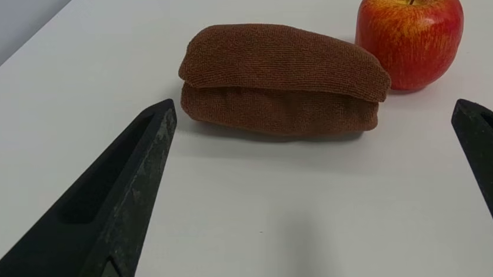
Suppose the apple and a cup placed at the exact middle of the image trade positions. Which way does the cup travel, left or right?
right
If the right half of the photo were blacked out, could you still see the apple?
no
